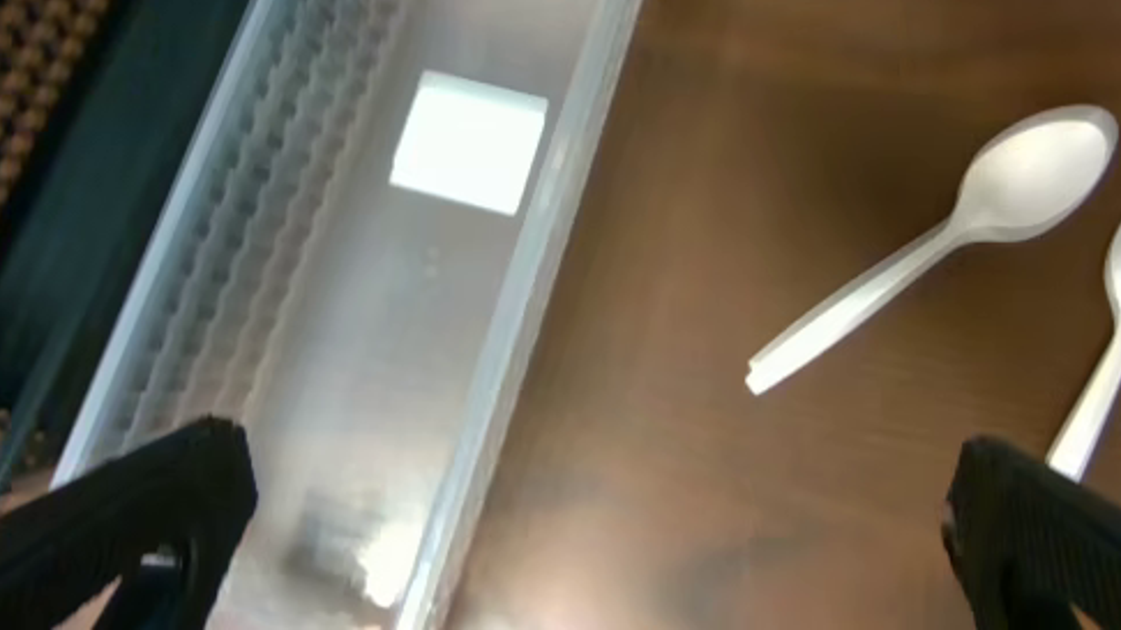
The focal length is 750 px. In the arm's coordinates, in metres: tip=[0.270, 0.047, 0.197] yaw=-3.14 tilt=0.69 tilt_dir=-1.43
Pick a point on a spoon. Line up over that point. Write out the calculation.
Spoon: at (1034, 171)
Going straight down, the gripper lands at: (658, 430)
Error right in the image ≈ 0.152 m
Error up in the image ≈ 0.100 m
Image right, in the arm's axes = (cos(yaw), sin(yaw)) = (cos(-3.14), sin(-3.14)) = (-1.000, -0.002)
Image up, in the arm's axes = (-sin(yaw), cos(yaw)) = (0.002, -1.000)
Move = error right × image right + error up × image up = 0.152 × (-1.000, -0.002) + 0.100 × (0.002, -1.000) = (-0.152, -0.100) m
New position = tip + move = (0.270, 0.047) + (-0.152, -0.100) = (0.118, -0.053) m
Length of the move = √((-0.152)² + (-0.100)²) = 0.182 m
Lined up before the move (within 0.02 m)? 0.182 ≥ 0.02, so no
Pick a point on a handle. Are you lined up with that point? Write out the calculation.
Handle: at (866, 294)
Going straight down, the gripper lands at: (658, 430)
Error right in the image ≈ 0.084 m
Error up in the image ≈ 0.053 m
Image right, in the arm's axes = (cos(yaw), sin(yaw)) = (cos(-3.14), sin(-3.14)) = (-1.000, -0.002)
Image up, in the arm's axes = (-sin(yaw), cos(yaw)) = (0.002, -1.000)
Move = error right × image right + error up × image up = 0.084 × (-1.000, -0.002) + 0.053 × (0.002, -1.000) = (-0.084, -0.053) m
New position = tip + move = (0.270, 0.047) + (-0.084, -0.053) = (0.186, -0.006) m
Length of the move = √((-0.084)² + (-0.053)²) = 0.099 m
Lined up (within 0.02 m)? 0.099 ≥ 0.02, so no
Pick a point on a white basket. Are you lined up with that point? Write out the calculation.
White basket: at (333, 310)
Going straight down, the gripper lands at: (658, 430)
Error right in the image ≈ -0.138 m
Error up in the image ≈ 0.048 m
Image right, in the arm's axes = (cos(yaw), sin(yaw)) = (cos(-3.14), sin(-3.14)) = (-1.000, -0.002)
Image up, in the arm's axes = (-sin(yaw), cos(yaw)) = (0.002, -1.000)
Move = error right × image right + error up × image up = -0.138 × (-1.000, -0.002) + 0.048 × (0.002, -1.000) = (0.138, -0.048) m
New position = tip + move = (0.270, 0.047) + (0.138, -0.048) = (0.408, -0.001) m
Length of the move = √(0.138² + (-0.048)²) = 0.146 m
Lined up (within 0.02 m)? 0.146 ≥ 0.02, so no
